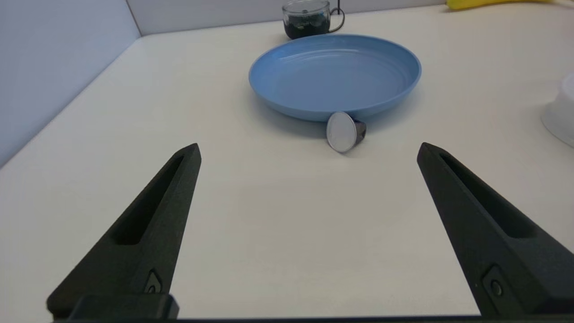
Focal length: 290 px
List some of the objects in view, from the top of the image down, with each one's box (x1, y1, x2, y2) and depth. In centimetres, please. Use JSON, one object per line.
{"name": "glass mug", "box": [283, 0, 345, 39], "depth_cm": 44.2}
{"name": "blue plate", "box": [249, 35, 421, 122], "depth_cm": 37.6}

